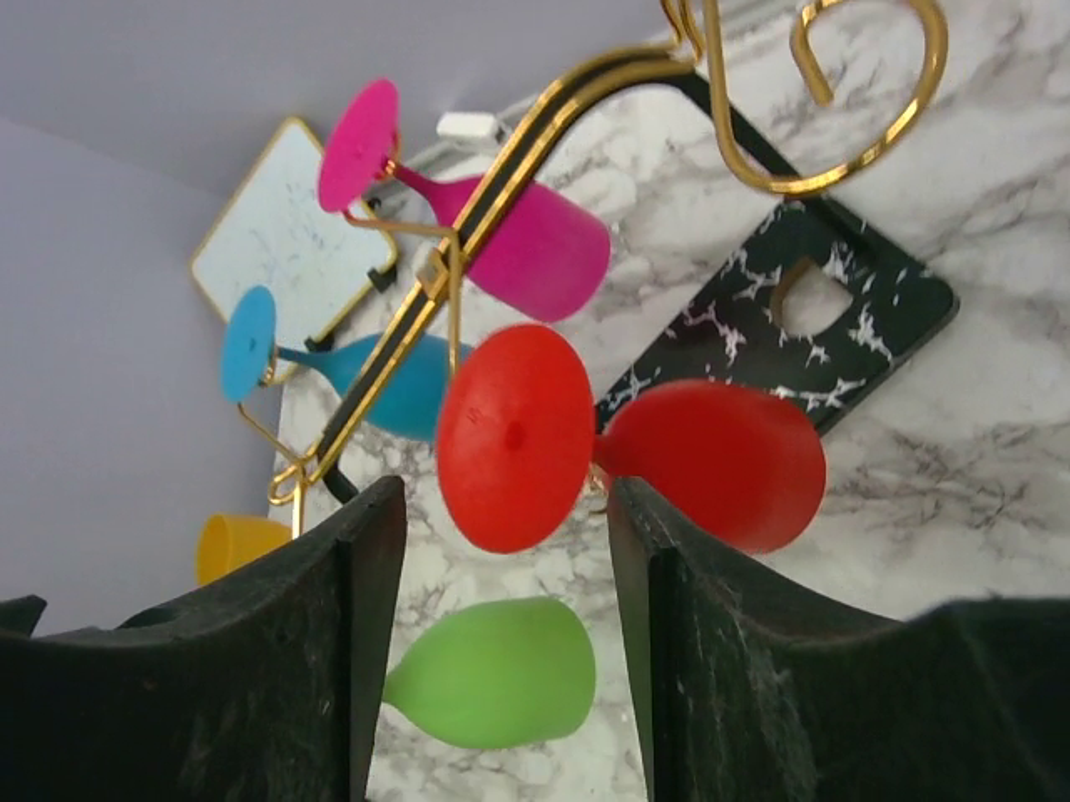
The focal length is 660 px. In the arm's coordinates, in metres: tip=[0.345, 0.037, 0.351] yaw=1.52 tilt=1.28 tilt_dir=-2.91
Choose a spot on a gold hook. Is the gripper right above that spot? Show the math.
Gold hook: at (933, 57)
Where the gripper would land: (904, 548)
Gap right in the picture ≈ 0.093 m
Gap up in the picture ≈ 0.090 m
Picture right, in the arm's axes = (cos(yaw), sin(yaw)) = (cos(1.52), sin(1.52)) = (0.051, 0.999)
Picture up, in the arm's axes = (-sin(yaw), cos(yaw)) = (-0.999, 0.051)
Move = gap right * picture right + gap up * picture up = 0.093 * (0.051, 0.999) + 0.090 * (-0.999, 0.051) = (-0.085, 0.097) m
Target = tip + move = (0.345, 0.037) + (-0.085, 0.097) = (0.260, 0.134) m
Length of the move = sqrt((-0.085)^2 + 0.097^2) = 0.129 m
Lined up (within 0.02 m)? 0.129 >= 0.02, so no
